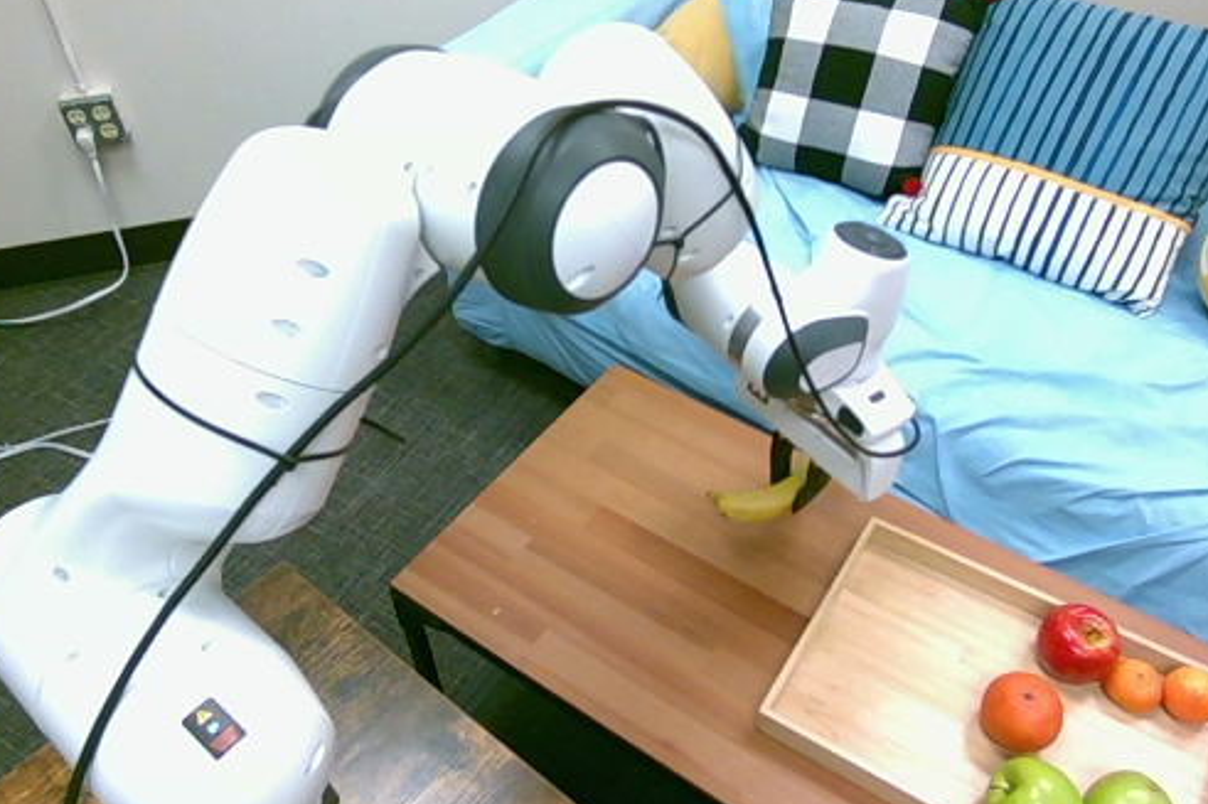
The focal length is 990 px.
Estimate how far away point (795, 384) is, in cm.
83.5
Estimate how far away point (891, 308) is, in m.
0.871
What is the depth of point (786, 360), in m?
0.820
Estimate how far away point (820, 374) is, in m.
0.840
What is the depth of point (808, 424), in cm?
99.9
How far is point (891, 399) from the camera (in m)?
0.932
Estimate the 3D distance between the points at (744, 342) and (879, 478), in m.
0.215
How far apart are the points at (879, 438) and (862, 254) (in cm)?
18.2
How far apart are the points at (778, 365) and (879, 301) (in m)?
0.114
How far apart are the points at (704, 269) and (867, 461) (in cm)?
36.7
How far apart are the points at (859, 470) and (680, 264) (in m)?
0.405
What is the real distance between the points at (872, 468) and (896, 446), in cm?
3.2
